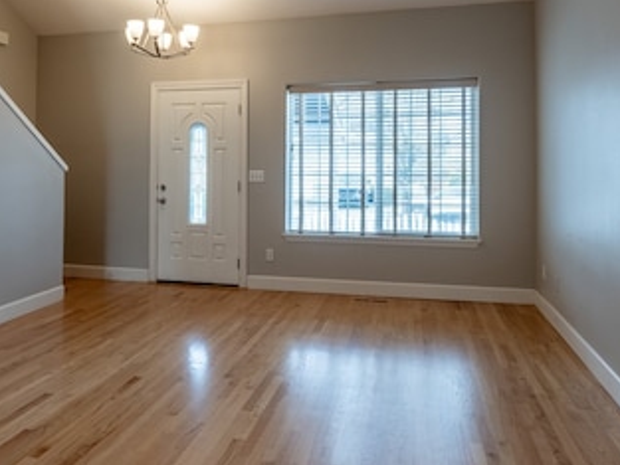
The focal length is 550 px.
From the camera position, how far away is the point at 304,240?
229 inches

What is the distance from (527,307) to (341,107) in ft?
8.39

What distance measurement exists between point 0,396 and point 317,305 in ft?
9.61

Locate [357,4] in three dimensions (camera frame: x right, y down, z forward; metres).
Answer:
(0.46, -2.29, 5.32)

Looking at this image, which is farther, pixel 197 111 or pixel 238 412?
pixel 197 111

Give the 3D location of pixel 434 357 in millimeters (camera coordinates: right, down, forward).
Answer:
(803, 798, 3932)

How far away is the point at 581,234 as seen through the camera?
156 inches

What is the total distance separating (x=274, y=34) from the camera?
5606 mm

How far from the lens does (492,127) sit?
5411 millimetres

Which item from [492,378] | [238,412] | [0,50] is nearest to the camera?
[238,412]

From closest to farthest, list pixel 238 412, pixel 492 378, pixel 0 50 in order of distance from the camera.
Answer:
pixel 238 412 < pixel 492 378 < pixel 0 50

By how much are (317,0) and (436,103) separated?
5.13 feet

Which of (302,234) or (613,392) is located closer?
(613,392)

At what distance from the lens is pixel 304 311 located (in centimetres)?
508

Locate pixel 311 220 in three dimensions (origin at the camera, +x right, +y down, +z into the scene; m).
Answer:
(-0.01, -0.15, 5.85)

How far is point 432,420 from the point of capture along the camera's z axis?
2.96m

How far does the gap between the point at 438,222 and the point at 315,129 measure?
1.54 m

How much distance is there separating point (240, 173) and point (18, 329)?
264 centimetres

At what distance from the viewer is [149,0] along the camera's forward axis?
529cm

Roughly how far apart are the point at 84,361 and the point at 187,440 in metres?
1.30

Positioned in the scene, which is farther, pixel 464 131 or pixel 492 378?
pixel 464 131

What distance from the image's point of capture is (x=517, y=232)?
5.50m

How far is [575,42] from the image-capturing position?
3.83 meters
